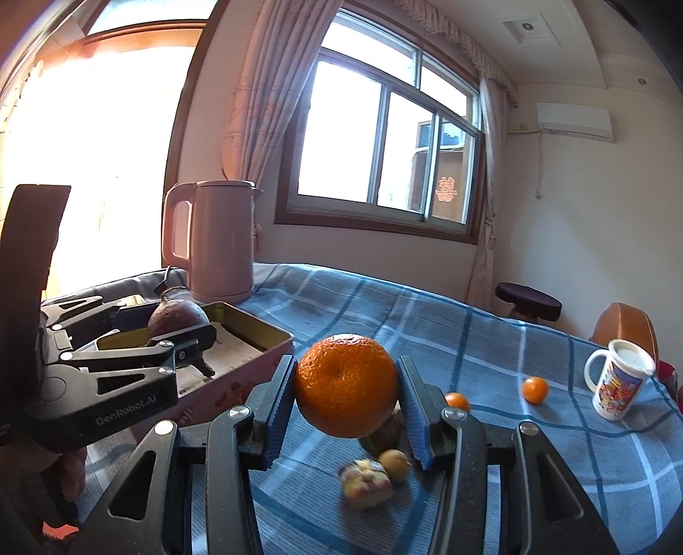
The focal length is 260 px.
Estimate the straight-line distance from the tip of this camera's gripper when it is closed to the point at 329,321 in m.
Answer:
0.294

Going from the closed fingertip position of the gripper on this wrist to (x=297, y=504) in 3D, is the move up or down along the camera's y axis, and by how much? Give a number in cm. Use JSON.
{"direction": "down", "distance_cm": 10.8}

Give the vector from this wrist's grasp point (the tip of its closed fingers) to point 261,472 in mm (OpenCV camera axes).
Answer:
(-63, 97, 27)

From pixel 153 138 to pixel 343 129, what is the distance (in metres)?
1.025

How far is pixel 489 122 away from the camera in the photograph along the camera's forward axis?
163.9 centimetres

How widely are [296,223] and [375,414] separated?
1.244 metres

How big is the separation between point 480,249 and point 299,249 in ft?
5.596

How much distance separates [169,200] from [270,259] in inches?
33.73

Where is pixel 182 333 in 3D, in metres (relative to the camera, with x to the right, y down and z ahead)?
(-0.097, 0.024, 0.135)

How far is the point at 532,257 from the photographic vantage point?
1.940 m

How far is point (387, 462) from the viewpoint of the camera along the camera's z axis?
0.535 feet

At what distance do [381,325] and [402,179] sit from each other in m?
1.532

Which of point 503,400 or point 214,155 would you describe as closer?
point 503,400

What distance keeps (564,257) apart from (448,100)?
5.531 feet

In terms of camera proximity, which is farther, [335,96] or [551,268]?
[551,268]

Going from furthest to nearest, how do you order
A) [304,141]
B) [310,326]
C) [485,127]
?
[485,127] → [304,141] → [310,326]

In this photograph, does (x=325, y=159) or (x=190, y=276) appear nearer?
(x=190, y=276)

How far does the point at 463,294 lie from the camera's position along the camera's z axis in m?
2.297

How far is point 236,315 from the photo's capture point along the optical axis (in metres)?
0.334

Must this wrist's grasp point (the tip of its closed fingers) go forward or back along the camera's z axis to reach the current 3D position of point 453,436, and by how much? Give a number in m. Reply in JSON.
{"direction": "back", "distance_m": 0.065}

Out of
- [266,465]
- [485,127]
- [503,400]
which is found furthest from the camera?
[485,127]

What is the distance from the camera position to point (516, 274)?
2.097 m

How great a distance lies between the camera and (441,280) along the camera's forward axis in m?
2.031

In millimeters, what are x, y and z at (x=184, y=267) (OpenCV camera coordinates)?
(-314, -53, 443)

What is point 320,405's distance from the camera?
93 mm

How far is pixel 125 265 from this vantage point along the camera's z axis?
90.8cm

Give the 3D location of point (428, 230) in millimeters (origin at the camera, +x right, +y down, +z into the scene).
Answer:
(608, -459, 1780)
